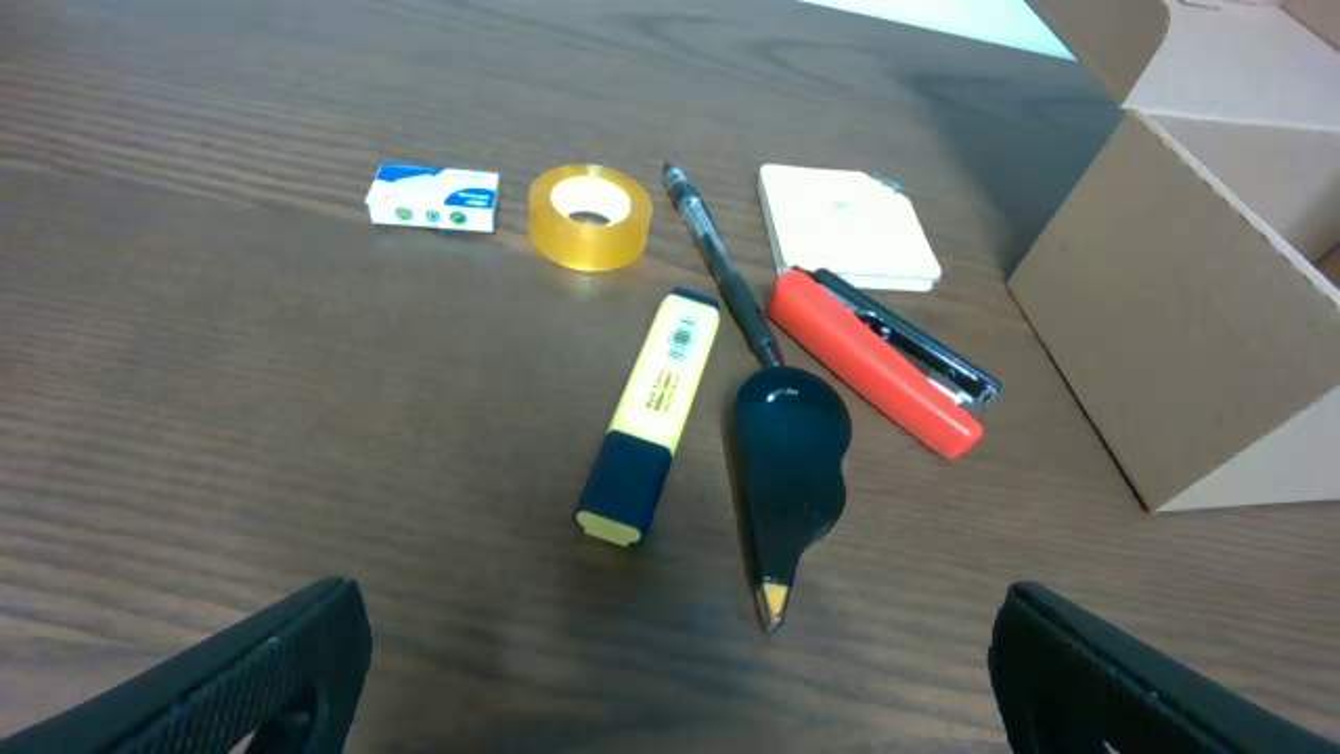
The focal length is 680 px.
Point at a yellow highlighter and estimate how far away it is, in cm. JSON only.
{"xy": [620, 495], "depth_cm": 21.9}
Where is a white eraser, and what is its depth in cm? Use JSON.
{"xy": [421, 195], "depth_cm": 29.3}
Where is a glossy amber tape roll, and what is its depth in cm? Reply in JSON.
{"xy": [589, 202], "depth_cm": 31.1}
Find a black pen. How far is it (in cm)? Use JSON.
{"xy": [742, 304], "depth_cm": 29.5}
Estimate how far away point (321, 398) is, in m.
0.239
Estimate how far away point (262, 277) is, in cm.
26.8
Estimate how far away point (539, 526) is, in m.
0.224
